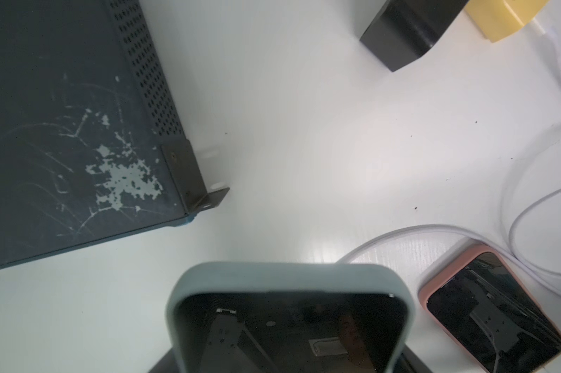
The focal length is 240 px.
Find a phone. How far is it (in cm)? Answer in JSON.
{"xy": [476, 299], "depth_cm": 20.9}
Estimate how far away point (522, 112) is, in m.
0.18
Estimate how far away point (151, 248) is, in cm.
20.0
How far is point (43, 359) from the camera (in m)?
0.23
